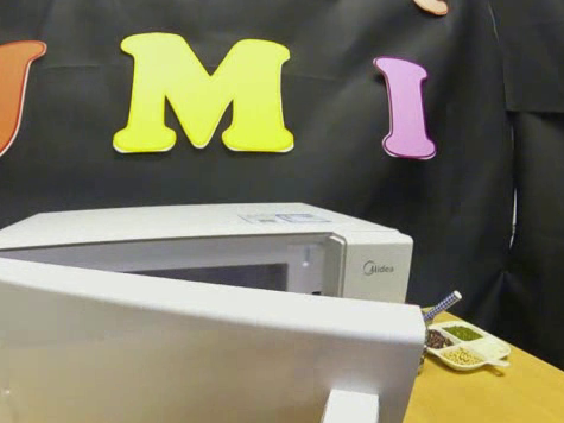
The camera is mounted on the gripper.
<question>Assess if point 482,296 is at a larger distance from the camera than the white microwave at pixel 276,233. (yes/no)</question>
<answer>Yes.</answer>
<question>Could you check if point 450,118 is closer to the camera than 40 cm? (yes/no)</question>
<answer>No.</answer>
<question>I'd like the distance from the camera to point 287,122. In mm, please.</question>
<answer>About 763 mm.</answer>
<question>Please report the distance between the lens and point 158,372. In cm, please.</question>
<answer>About 14.4 cm.</answer>
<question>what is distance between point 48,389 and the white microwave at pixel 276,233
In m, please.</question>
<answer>About 0.215 m.</answer>
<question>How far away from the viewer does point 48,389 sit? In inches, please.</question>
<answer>About 6.5 in.</answer>
